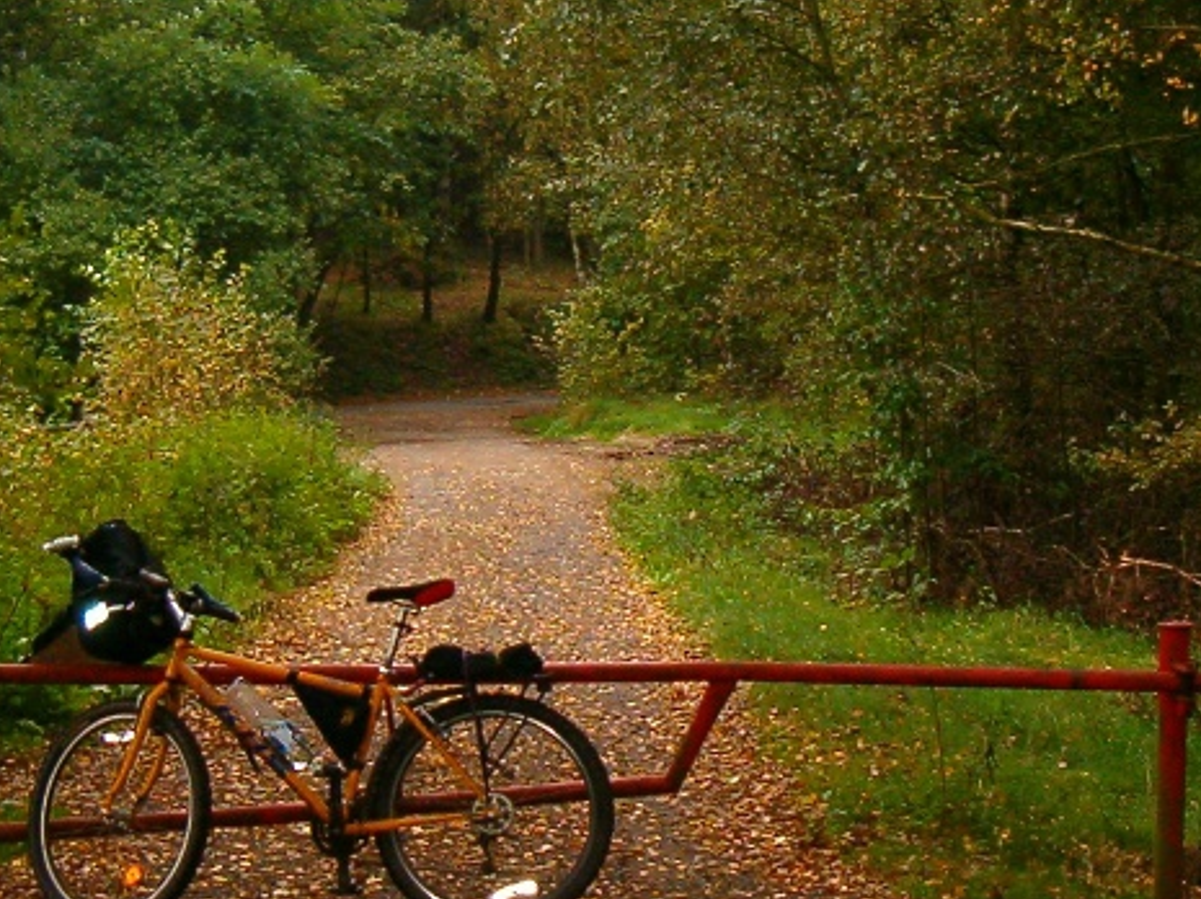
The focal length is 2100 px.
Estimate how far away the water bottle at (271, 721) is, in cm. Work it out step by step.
Endpoints: (225, 685), (308, 769)
Real span: about 37.8 cm
Span in the image = sqrt((308 - 225)^2 + (769 - 685)^2) = 118 px
Depth = focal length * real span / span in the image = 2100 * 37.8 / 118 = 672.7 cm
